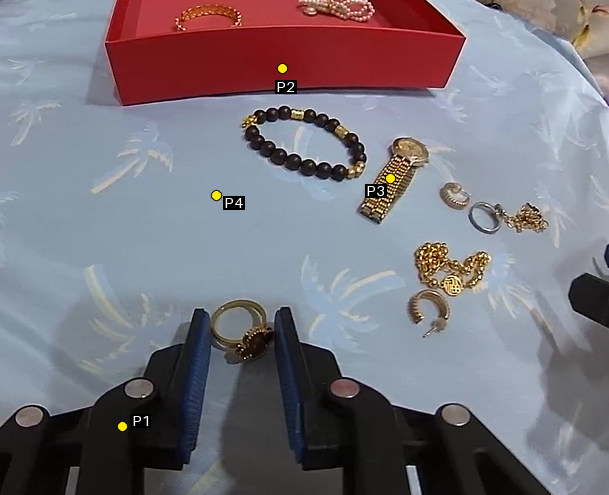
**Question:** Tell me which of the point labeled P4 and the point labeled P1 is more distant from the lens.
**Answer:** The point labeled P4

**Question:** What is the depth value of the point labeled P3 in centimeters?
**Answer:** 19.4 cm

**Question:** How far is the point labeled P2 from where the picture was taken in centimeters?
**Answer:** 20.8 cm

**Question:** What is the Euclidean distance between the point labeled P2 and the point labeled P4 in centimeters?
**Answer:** 10.0 cm

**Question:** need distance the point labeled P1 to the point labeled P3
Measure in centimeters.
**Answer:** 17.3 cm

